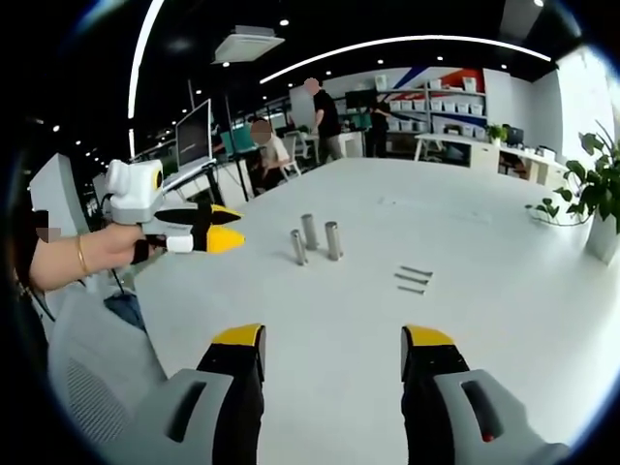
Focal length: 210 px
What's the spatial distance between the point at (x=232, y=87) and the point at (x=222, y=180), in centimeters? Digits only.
104
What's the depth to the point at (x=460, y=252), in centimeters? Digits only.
31
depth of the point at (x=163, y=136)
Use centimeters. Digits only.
374
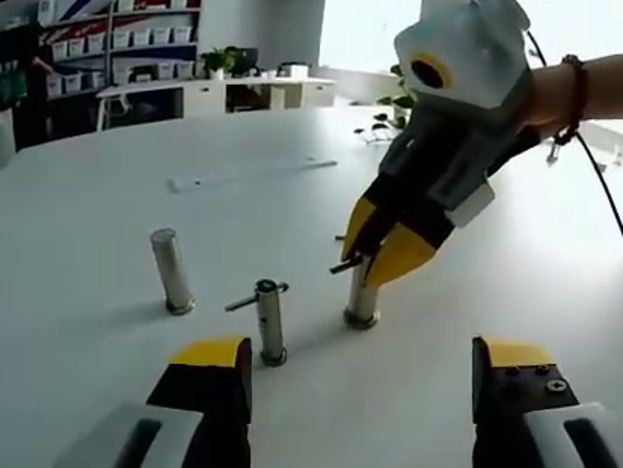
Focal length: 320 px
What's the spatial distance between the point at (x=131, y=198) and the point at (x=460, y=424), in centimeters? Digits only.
46
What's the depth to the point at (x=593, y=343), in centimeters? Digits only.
19
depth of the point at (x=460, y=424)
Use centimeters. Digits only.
15
